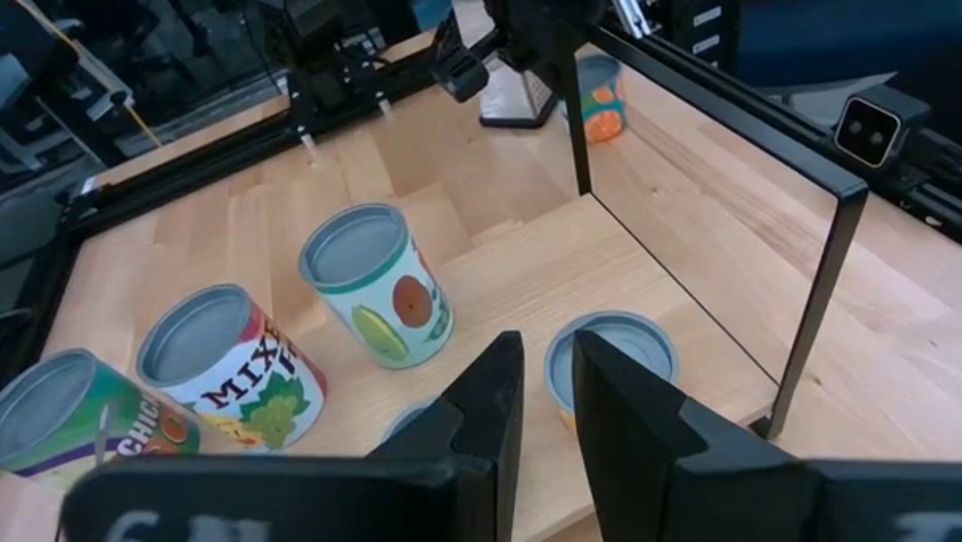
**Question:** Using the camera on the wrist, should the hand be nudged up or down to point right at the eighth can @ (599, 102)?
**Answer:** up

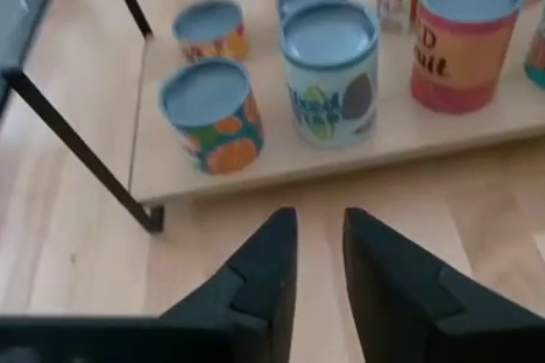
**Question:** Using the camera on the wrist, should the hand be nudged up or down to point right at the cans?
**Answer:** up

